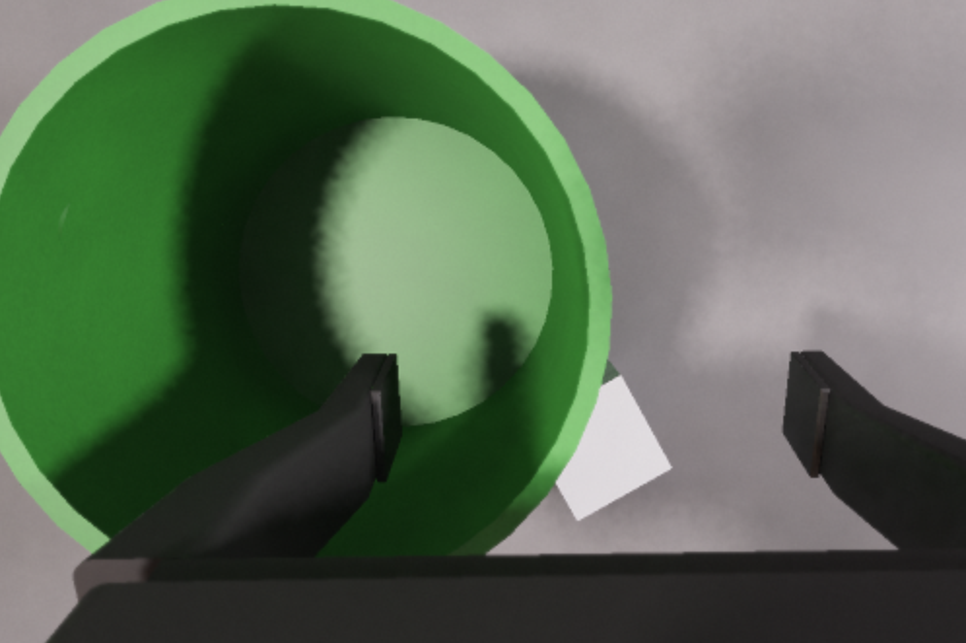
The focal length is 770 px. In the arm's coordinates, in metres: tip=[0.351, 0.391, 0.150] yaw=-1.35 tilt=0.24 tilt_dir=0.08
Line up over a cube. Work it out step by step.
Cube: pixel (611, 451)
Spot straight below the gripper: (568, 343)
Gap right in the image ≈ 0.008 m
Gap up in the image ≈ -0.022 m
Image right, in the arm's axes = (cos(yaw), sin(yaw)) = (cos(-1.35), sin(-1.35)) = (0.219, -0.976)
Image up, in the arm's axes = (-sin(yaw), cos(yaw)) = (0.976, 0.219)
Move = gap right × image right + gap up × image up = 0.008 × (0.219, -0.976) + (-0.022) × (0.976, 0.219) = (-0.020, -0.013) m
New position = tip + move = (0.351, 0.391) + (-0.020, -0.013) = (0.331, 0.378) m
Distance to move = √((-0.020)² + (-0.013)²) = 0.024 m
Lined up to begin with (within 0.02 m)? 0.024 ≥ 0.02, so no
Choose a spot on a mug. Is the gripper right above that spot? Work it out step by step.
Mug: pixel (278, 259)
Spot straight below the gripper: (568, 343)
Gap right in the image ≈ -0.073 m
Gap up in the image ≈ 0.022 m
Image right, in the arm's axes = (cos(yaw), sin(yaw)) = (cos(-1.35), sin(-1.35)) = (0.219, -0.976)
Image up, in the arm's axes = (-sin(yaw), cos(yaw)) = (0.976, 0.219)
Move = gap right × image right + gap up × image up = -0.073 × (0.219, -0.976) + 0.022 × (0.976, 0.219) = (0.005, 0.076) m
New position = tip + move = (0.351, 0.391) + (0.005, 0.076) = (0.356, 0.467) m
Distance to move = √(0.005² + 0.076²) = 0.076 m
Lined up (within 0.02 m)? 0.076 ≥ 0.02, so no
